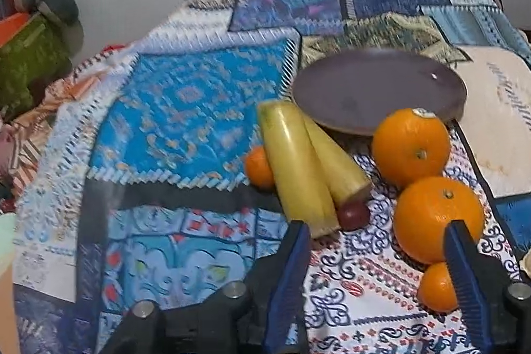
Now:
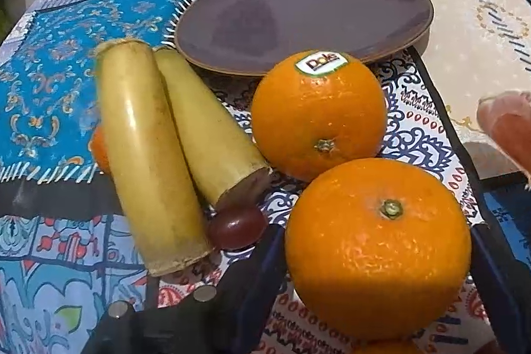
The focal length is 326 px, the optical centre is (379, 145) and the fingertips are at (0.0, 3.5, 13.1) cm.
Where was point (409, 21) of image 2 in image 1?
[452, 102]
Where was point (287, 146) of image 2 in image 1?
[397, 163]
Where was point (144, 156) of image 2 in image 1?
[305, 170]
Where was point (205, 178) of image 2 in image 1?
[336, 186]
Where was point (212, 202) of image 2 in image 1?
[341, 200]
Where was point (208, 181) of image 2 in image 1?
[338, 188]
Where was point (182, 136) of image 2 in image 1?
[321, 162]
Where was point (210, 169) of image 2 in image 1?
[339, 181]
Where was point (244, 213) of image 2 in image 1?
[356, 209]
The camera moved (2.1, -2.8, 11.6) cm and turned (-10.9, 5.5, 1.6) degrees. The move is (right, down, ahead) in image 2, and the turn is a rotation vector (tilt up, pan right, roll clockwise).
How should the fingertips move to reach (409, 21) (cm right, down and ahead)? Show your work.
Match in image 1: (452, 102)
Lens distortion: too large to triangulate
Depth ≈ 21.5 cm
Right of the camera ≈ 2.1 cm
Down from the camera ≈ -8.7 cm
From the fingertips = (right, down, depth) − fingertips = (2.1, -8.7, 21.5) − (0.0, 3.5, 13.1) = (2.1, -12.2, 8.4) cm
Between the fingers? no
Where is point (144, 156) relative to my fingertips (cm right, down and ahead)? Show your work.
Match in image 1: (305, 170)
Lens distortion: too large to triangulate
Depth ≈ 10.7 cm
Right of the camera ≈ -9.6 cm
Down from the camera ≈ 0.5 cm
From the fingertips = (right, down, depth) − fingertips = (-9.6, 0.5, 10.7) − (0.0, 3.5, 13.1) = (-9.6, -3.0, -2.4) cm
Between the fingers? no
